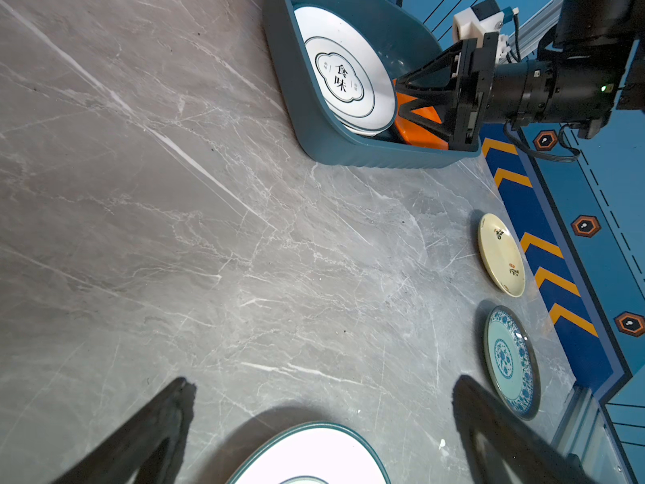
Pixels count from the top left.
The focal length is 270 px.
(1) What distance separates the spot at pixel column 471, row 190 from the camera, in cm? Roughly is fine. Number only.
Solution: 56
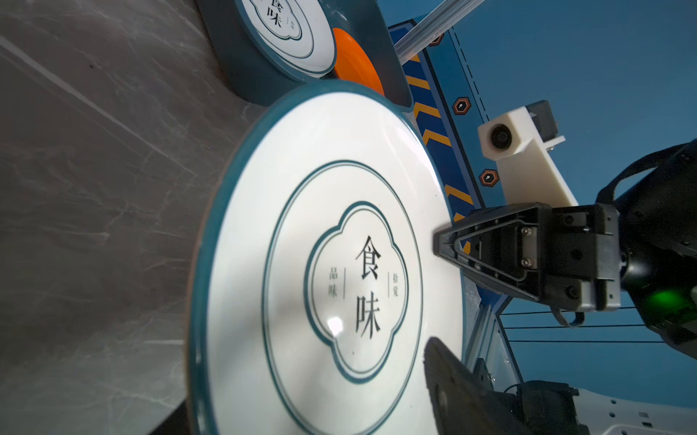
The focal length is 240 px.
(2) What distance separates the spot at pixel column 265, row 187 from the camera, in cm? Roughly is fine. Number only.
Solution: 7
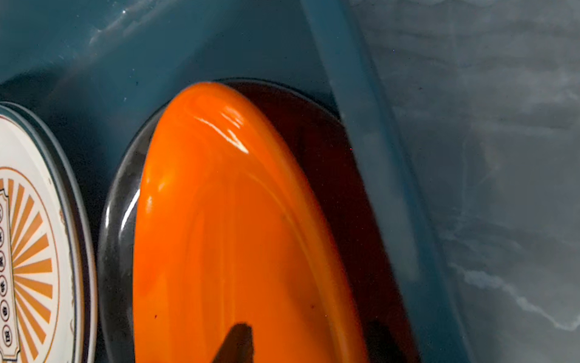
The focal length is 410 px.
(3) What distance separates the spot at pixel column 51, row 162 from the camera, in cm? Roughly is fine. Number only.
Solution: 20
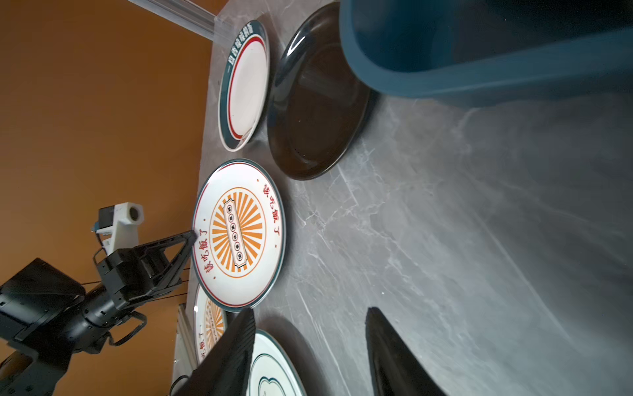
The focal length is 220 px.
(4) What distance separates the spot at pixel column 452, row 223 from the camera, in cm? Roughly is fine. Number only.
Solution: 13
